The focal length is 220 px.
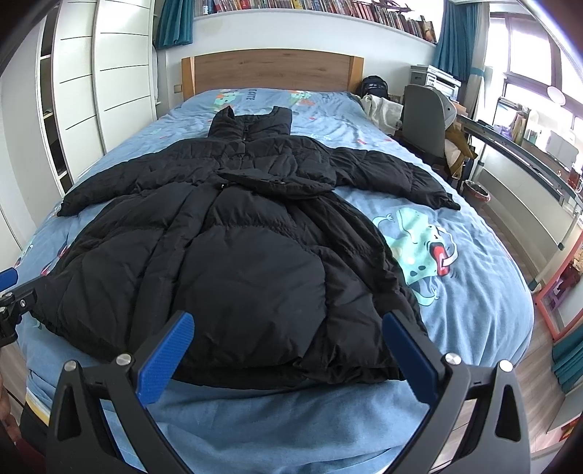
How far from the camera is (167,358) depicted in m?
0.078

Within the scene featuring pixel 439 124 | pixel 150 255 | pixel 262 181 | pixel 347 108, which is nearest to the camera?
pixel 150 255

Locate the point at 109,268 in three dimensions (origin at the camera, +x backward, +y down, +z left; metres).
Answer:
(-0.238, 0.032, 0.251)

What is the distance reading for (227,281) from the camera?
0.207 meters

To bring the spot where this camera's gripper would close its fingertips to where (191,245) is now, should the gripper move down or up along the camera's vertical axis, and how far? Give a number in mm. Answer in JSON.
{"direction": "up", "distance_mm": 37}

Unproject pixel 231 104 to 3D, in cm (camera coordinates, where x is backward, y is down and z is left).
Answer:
(-127.7, -96.7, 39.1)

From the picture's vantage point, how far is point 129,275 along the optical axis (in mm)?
239

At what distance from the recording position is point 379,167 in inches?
19.13

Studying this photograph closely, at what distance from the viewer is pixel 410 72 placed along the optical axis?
136.2cm

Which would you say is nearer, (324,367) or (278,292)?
(324,367)

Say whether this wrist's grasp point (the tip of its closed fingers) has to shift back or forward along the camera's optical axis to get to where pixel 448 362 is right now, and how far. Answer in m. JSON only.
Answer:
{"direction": "back", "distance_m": 0.069}

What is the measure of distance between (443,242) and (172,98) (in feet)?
7.639

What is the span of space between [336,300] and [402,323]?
0.387ft

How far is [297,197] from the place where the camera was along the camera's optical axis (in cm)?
33.1

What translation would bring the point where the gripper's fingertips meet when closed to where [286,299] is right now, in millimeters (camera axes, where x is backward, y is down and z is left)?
(-68, 12, 3)

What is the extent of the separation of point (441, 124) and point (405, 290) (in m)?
1.340

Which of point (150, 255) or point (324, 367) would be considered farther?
point (150, 255)

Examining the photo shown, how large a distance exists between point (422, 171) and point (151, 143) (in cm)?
102.7

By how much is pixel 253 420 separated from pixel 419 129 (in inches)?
64.60

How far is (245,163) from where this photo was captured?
526 mm

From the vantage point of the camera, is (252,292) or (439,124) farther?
(439,124)

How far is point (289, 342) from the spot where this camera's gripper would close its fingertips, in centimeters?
5.5

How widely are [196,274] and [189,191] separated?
0.639 feet

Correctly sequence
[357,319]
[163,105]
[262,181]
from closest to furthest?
[357,319]
[262,181]
[163,105]

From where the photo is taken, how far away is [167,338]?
3.23 inches

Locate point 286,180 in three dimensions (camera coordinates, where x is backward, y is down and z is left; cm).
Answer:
(-35.6, -10.6, 0.4)

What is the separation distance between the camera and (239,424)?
16.5 cm
